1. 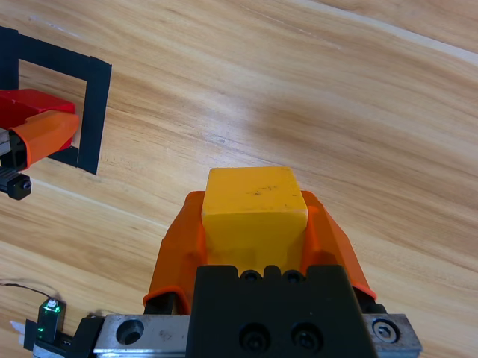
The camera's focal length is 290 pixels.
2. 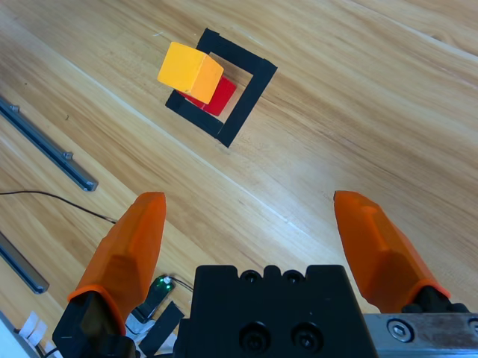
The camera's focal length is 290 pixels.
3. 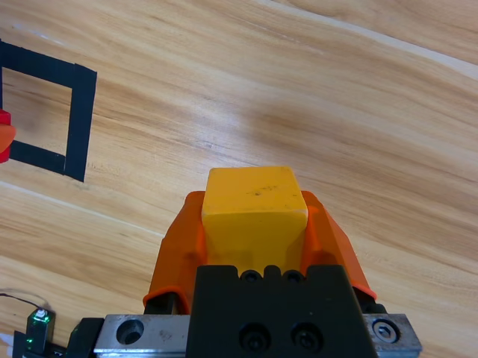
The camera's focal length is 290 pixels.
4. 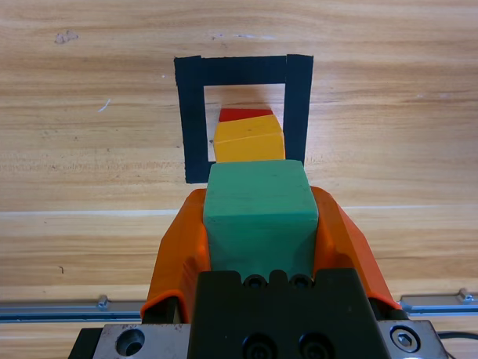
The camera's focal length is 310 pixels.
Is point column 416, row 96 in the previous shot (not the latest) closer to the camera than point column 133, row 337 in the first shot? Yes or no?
no

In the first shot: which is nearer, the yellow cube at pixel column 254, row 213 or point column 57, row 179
the yellow cube at pixel column 254, row 213

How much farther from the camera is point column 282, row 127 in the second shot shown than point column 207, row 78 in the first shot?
3 inches

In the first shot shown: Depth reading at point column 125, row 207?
around 11 inches

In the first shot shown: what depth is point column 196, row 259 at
around 4 inches

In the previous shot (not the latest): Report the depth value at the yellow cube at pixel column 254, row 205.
around 5 inches

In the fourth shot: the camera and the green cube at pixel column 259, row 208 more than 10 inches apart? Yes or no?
no

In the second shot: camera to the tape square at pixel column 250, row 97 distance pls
around 13 inches

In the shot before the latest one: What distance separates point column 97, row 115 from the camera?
around 10 inches

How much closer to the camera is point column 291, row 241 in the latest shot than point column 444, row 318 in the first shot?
7 inches

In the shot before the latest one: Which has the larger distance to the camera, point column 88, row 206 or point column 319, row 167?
point column 88, row 206

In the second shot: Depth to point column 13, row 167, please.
around 18 inches

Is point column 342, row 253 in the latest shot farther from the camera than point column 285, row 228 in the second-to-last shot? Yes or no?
no

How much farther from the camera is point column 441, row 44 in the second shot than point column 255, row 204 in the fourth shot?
6 inches

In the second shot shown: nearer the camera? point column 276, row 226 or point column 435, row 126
point column 435, row 126

